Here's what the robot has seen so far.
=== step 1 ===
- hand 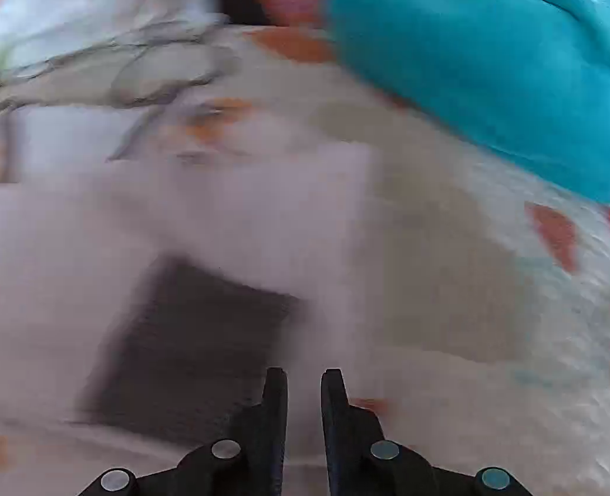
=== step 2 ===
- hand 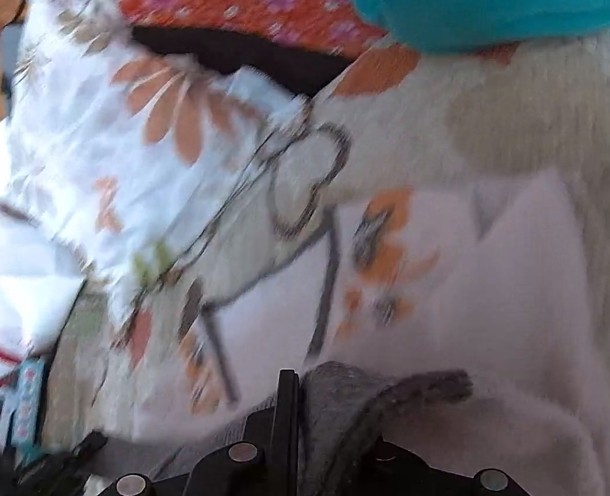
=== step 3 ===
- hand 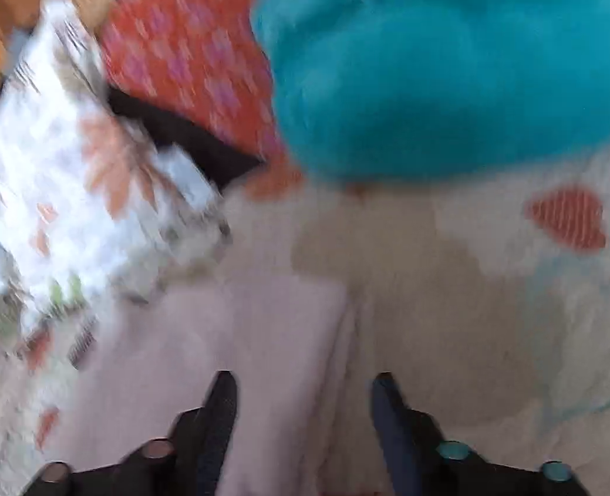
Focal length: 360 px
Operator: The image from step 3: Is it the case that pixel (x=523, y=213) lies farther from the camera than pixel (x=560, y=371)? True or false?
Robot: True.
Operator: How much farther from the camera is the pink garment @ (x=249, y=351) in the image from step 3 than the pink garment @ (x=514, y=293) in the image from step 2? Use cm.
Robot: 6.2 cm.
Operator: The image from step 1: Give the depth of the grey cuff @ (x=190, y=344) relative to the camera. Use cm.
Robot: 13.8 cm.
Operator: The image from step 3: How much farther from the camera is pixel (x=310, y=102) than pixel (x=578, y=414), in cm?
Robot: 13.9 cm.
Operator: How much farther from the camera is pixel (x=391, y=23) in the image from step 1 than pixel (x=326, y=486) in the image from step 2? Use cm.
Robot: 15.4 cm.
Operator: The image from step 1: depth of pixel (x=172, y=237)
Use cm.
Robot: 16.4 cm.
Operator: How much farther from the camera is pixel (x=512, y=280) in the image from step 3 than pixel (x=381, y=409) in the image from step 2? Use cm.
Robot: 8.5 cm.
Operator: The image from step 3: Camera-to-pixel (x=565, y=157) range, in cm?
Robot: 20.4 cm.
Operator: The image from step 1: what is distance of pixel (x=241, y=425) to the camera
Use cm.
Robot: 8.8 cm.
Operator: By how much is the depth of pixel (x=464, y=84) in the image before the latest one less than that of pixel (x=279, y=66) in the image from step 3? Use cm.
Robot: 7.2 cm.
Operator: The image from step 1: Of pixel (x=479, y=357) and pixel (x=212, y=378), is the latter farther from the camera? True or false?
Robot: False.
